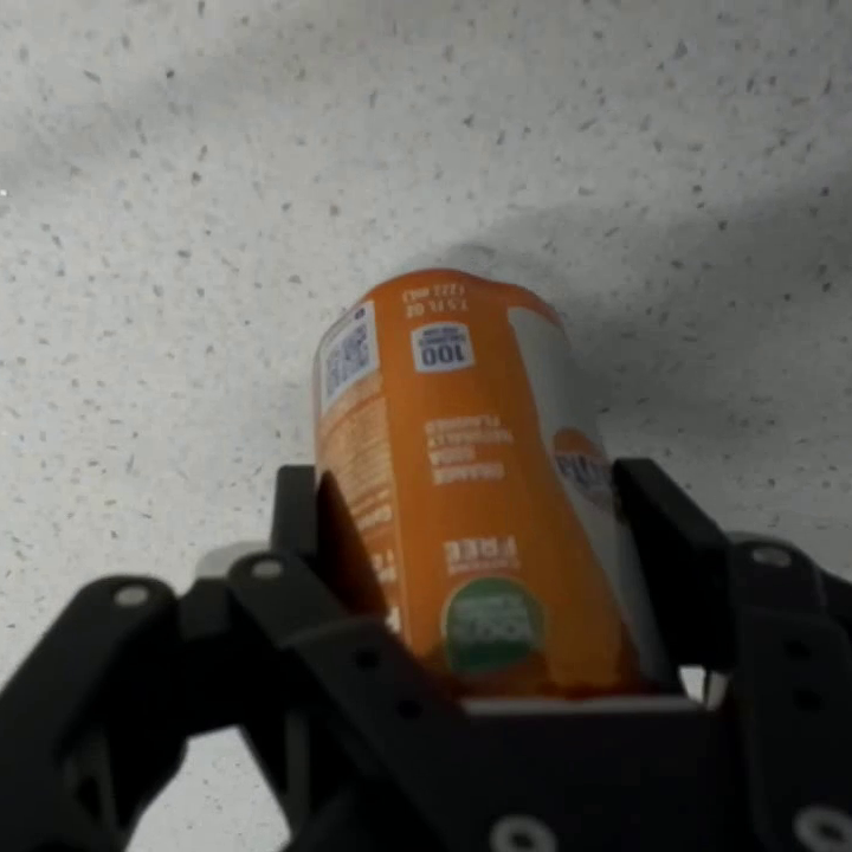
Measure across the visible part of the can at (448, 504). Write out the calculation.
Physical size ≈ 5.1 cm
Edges: (333, 537), (609, 460)
Size in pixels = √((609 − 333)² + (537 − 460)²) = 287 px
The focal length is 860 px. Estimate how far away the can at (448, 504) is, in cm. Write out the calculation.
Distance from the camera = focal length × physical size ÷ size in pixels = 860 × 5.1 ÷ 287 = 15.3 cm
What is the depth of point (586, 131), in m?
0.188
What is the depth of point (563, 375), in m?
0.162
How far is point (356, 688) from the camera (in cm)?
8.9
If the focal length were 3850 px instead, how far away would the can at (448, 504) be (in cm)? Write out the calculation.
Distance from the camera = focal length × physical size ÷ size in pixels = 3850 × 5.1 ÷ 287 = 68.4 cm
